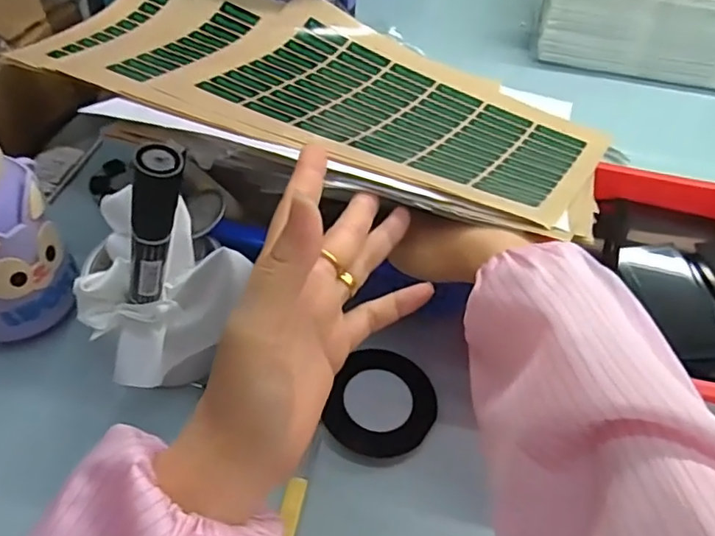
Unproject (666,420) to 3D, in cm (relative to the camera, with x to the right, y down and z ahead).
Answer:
(11.2, 5.6, 19.9)

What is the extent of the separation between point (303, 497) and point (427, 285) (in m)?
0.154

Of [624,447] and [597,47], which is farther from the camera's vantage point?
[597,47]

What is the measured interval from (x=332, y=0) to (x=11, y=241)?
0.320 meters

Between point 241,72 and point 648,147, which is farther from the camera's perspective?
point 648,147

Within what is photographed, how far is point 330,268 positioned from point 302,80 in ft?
0.707

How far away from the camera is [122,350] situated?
0.327m

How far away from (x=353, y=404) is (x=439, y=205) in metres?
0.154

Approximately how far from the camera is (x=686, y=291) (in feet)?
1.310

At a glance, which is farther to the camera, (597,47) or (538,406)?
(597,47)

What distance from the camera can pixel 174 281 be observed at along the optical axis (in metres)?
0.337

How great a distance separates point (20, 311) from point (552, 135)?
39.6 cm

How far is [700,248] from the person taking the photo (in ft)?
1.378

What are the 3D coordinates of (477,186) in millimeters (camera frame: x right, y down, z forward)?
(71, -48, 326)

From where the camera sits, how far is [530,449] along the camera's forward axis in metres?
0.226

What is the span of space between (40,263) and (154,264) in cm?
12.5

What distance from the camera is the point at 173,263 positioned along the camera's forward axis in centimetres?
33.3

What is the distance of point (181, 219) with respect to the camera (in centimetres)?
32.4

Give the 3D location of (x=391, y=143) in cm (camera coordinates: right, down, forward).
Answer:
(2.3, -8.1, 36.8)

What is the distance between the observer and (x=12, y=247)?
1.138 feet

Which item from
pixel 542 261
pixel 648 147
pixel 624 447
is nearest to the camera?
pixel 624 447

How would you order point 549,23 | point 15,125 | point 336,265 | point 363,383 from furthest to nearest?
point 549,23
point 15,125
point 363,383
point 336,265

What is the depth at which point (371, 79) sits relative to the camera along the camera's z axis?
0.447m
